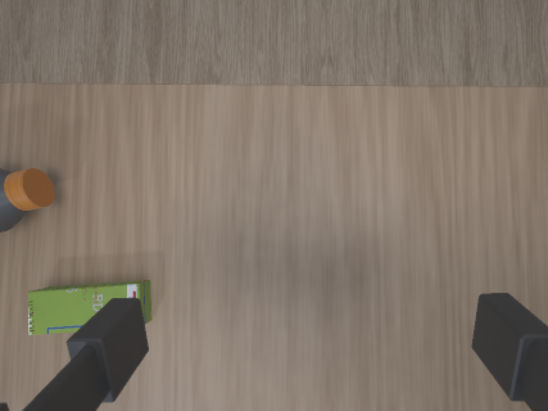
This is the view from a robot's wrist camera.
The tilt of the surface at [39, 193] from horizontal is 90°.
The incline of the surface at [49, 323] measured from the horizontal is 0°.
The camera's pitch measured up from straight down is 5°.
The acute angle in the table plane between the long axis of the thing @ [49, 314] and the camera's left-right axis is 4°.
